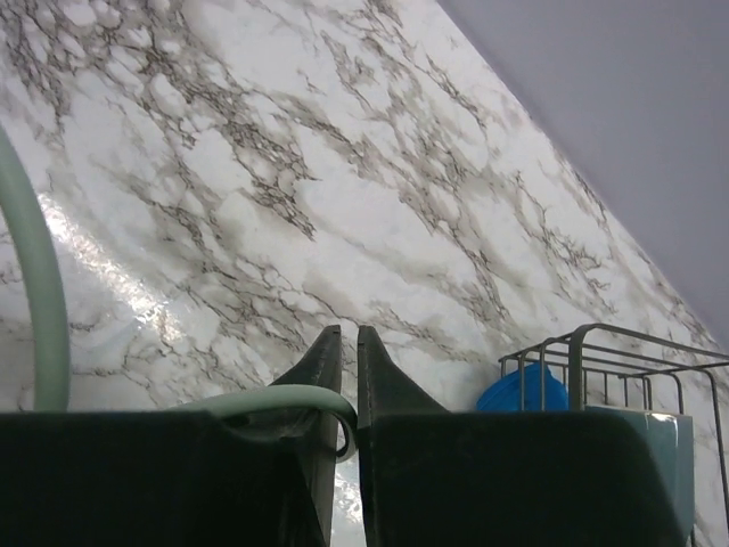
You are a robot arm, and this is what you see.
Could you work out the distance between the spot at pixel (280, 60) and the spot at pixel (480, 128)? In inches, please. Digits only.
8.9
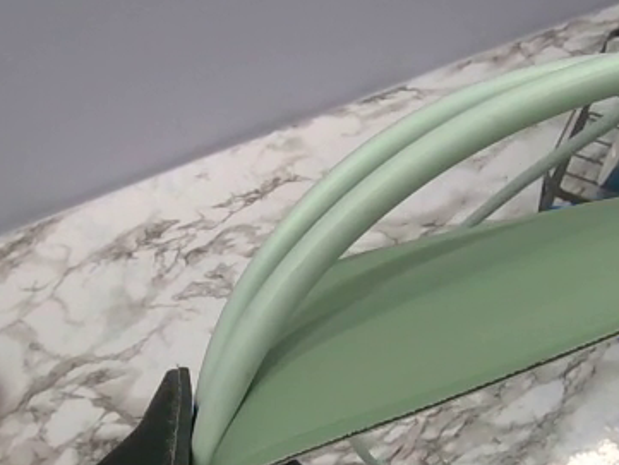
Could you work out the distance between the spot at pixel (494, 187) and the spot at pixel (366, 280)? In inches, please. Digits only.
26.1
